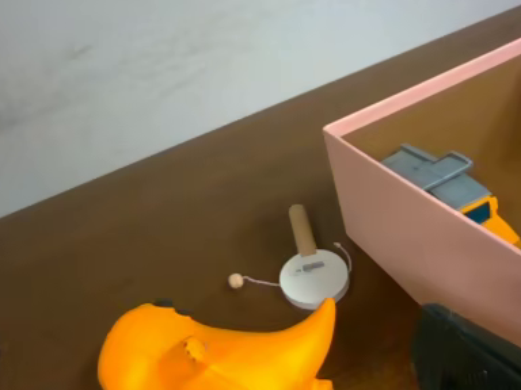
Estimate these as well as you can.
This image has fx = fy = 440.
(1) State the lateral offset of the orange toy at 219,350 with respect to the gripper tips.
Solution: Right: 0.3 inches.
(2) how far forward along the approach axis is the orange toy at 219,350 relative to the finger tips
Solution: 3.8 inches.
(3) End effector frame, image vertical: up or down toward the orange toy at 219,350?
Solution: Down.
